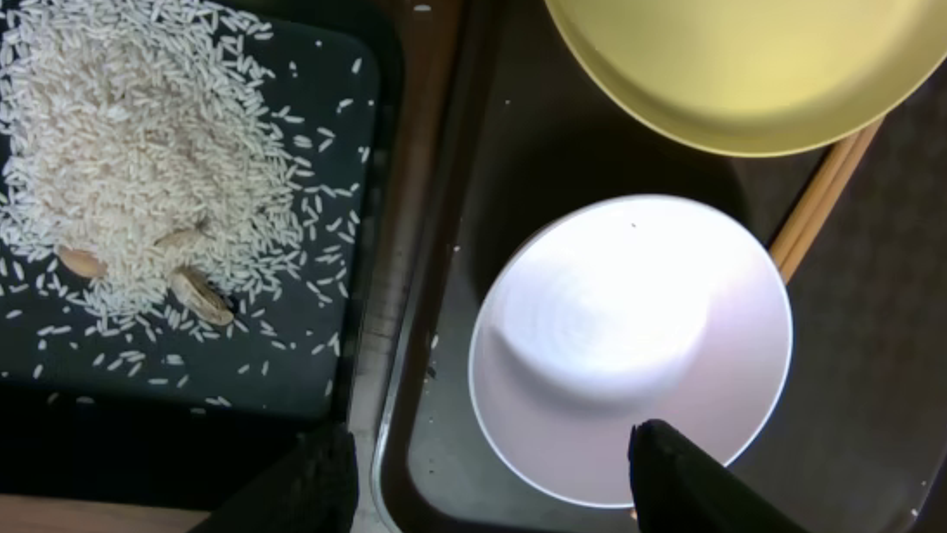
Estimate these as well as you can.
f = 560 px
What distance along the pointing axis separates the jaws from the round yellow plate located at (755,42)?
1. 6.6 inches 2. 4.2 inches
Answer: 1.
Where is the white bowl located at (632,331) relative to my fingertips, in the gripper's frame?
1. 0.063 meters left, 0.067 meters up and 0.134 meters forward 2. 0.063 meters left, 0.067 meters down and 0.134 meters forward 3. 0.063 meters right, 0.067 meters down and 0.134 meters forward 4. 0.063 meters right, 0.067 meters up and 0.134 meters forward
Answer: 3.
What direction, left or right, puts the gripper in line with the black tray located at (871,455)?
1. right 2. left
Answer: 1.
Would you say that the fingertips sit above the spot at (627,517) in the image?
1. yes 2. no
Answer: 1.
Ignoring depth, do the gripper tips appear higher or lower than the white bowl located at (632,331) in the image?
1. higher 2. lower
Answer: 2.
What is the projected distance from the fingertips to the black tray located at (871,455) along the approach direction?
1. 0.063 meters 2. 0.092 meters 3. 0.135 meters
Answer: 3.
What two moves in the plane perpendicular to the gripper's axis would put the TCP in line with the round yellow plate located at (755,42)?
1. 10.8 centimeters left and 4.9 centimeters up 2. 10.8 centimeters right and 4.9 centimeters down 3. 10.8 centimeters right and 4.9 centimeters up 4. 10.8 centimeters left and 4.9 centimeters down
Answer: 3.
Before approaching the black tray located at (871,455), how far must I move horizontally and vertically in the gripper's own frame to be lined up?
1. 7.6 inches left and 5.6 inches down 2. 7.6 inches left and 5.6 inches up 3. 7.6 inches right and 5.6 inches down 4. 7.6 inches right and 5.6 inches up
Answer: 3.
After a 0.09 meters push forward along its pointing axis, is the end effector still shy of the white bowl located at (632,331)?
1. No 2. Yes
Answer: 2.
